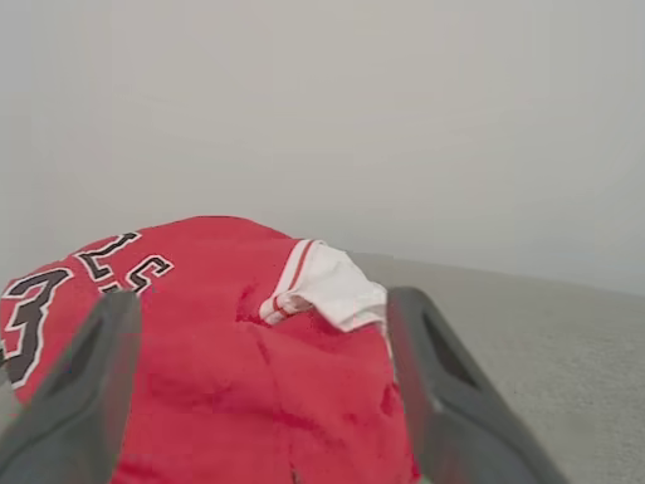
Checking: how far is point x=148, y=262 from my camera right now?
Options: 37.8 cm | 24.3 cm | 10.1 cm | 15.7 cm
37.8 cm
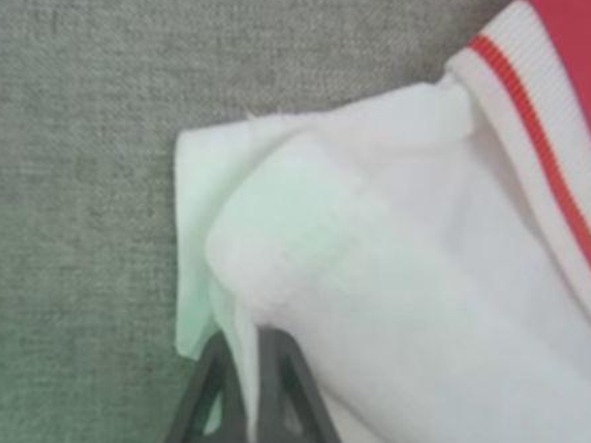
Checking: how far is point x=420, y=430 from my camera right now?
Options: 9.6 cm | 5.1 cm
9.6 cm
